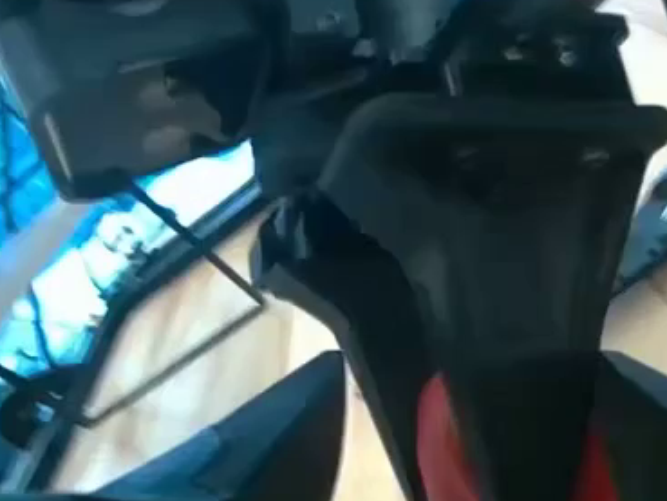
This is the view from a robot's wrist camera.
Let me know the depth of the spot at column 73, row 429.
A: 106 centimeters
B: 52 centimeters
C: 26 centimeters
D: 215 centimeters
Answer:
B
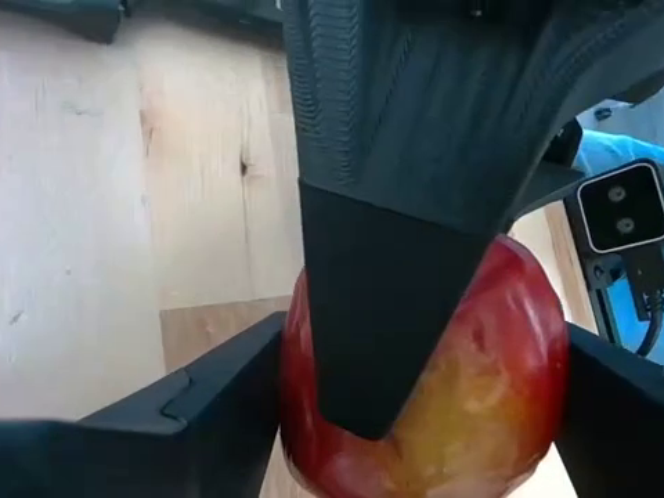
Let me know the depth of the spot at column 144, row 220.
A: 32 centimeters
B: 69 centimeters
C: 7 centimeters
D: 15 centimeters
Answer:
D
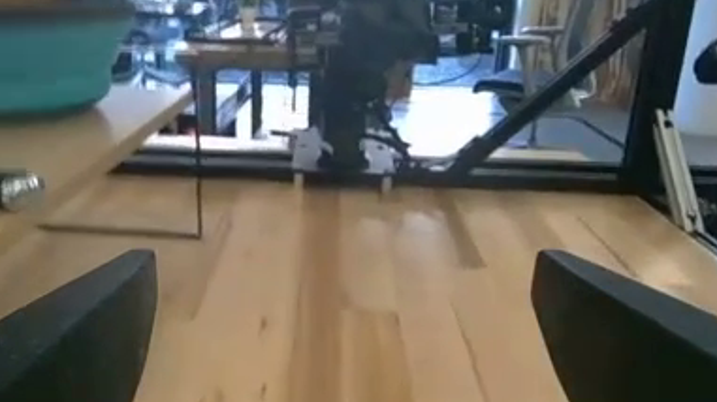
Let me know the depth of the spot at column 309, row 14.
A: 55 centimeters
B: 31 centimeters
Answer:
A
